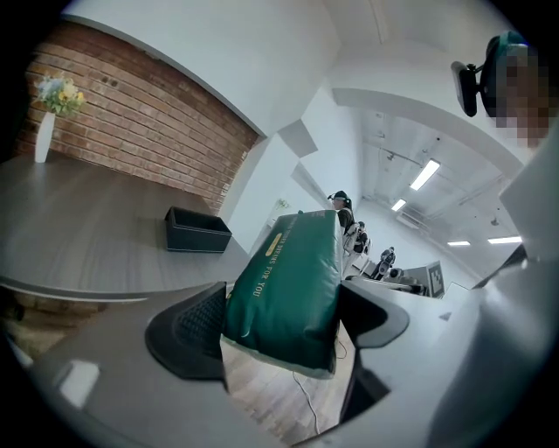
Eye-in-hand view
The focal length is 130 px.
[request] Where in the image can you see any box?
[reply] column 198, row 231
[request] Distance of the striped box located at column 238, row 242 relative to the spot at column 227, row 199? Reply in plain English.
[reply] There isn't a striped box in this view.
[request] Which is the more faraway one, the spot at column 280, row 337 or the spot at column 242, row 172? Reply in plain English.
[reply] The farther one is the spot at column 242, row 172.
